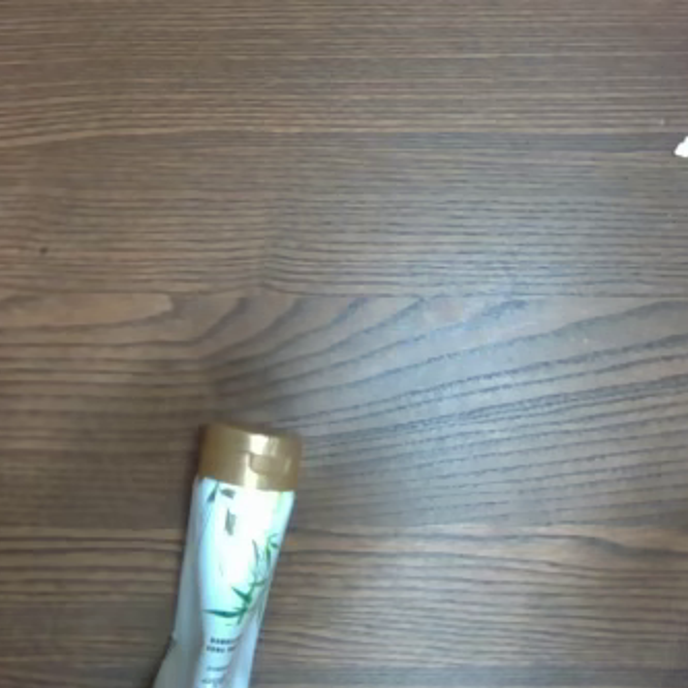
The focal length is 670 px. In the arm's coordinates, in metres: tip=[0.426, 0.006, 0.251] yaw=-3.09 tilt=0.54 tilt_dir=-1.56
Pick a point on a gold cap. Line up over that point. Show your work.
Gold cap: pixel (248, 457)
Spot straight below the gripper: (320, 478)
Error right in the picture ≈ -0.032 m
Error up in the picture ≈ 0.013 m
Picture right, in the arm's axes = (cos(yaw), sin(yaw)) = (cos(-3.09), sin(-3.09)) = (-0.999, -0.052)
Picture up, in the arm's axes = (-sin(yaw), cos(yaw)) = (0.052, -0.999)
Move = error right × picture right + error up × picture up = -0.032 × (-0.999, -0.052) + 0.013 × (0.052, -0.999) = (0.033, -0.011) m
Target = tip + move = (0.426, 0.006) + (0.033, -0.011) = (0.459, -0.005) m
Length of the move = √(0.033² + (-0.011)²) = 0.035 m
Lined up before moving (within 0.02 m)? 0.035 ≥ 0.02, so no
